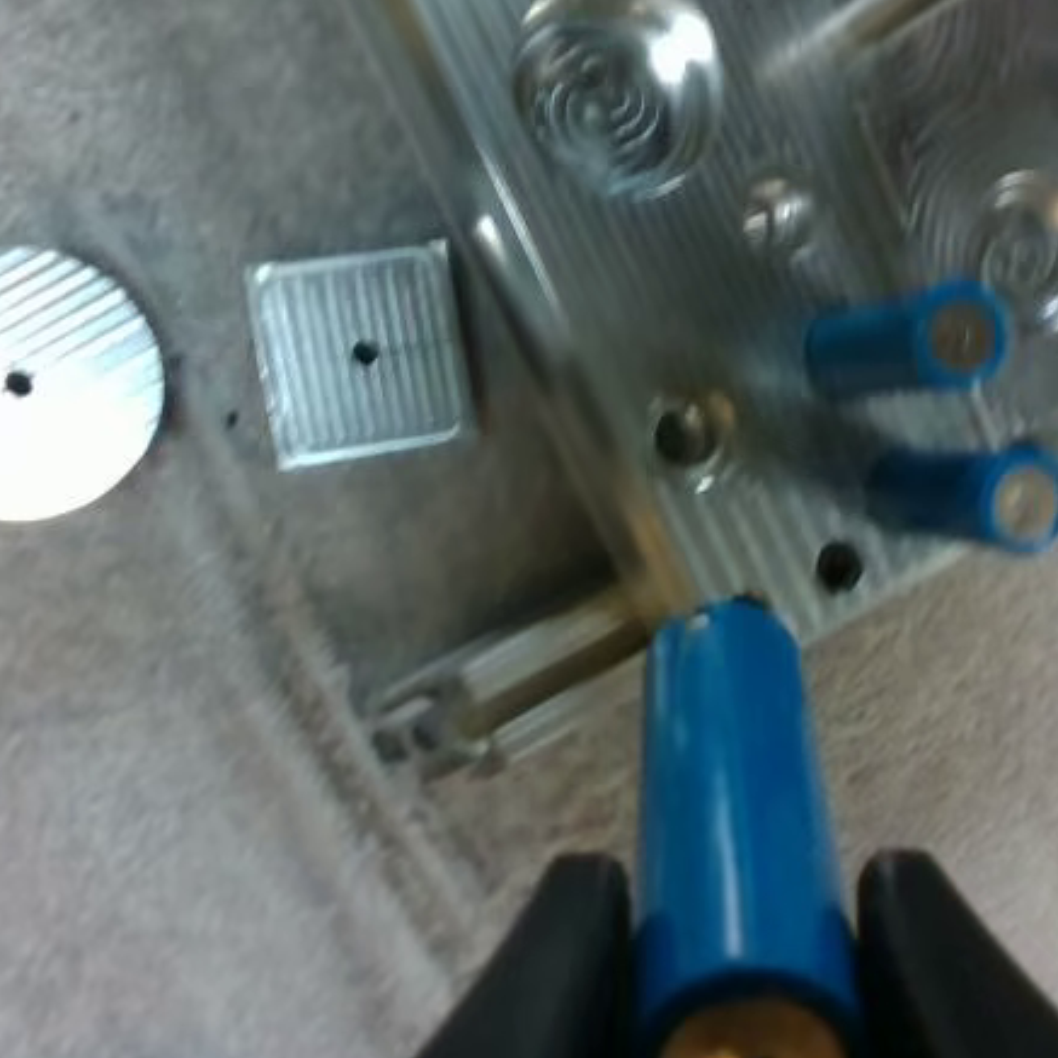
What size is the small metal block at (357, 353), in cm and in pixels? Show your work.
Actual size ≈ 3.9 cm
Edges: (262, 370), (458, 336)
Apparent size = sqrt((458 - 262)^2 + (370 - 336)^2) = 199 px
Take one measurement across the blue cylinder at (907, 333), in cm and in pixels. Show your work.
Actual size ≈ 1.5 cm
Edges: (905, 299), (912, 388)
Apparent size = sqrt((912 - 905)^2 + (388 - 299)^2) = 89 px
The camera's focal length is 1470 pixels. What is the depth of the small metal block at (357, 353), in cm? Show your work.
Distance from the camera = focal length * actual size / apparent size = 1470 * 3.9 / 199 = 28.8 cm
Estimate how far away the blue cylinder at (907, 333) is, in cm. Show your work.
Distance from the camera = focal length * actual size / apparent size = 1470 * 1.5 / 89 = 24.8 cm
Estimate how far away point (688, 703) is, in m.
0.130
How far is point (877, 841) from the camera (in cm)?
36.5
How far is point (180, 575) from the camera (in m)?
0.311
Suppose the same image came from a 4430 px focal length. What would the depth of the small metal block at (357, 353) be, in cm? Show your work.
Distance from the camera = focal length * actual size / apparent size = 4430 * 3.9 / 199 = 86.8 cm
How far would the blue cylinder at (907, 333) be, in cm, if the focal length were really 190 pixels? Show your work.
Distance from the camera = focal length * actual size / apparent size = 190 * 1.5 / 89 = 3.2 cm
